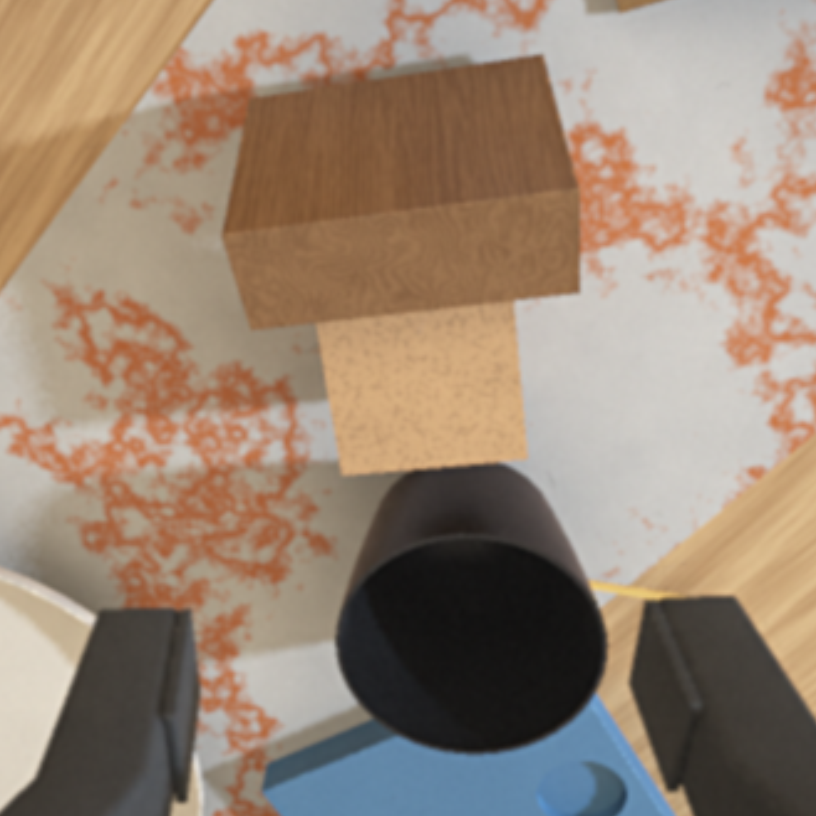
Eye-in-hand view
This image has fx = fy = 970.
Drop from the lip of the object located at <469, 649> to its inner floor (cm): 7.5
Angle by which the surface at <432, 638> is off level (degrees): 82
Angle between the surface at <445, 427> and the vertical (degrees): 90
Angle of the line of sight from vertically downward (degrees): 25
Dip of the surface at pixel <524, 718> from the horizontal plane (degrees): 85
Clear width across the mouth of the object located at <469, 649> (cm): 9.9
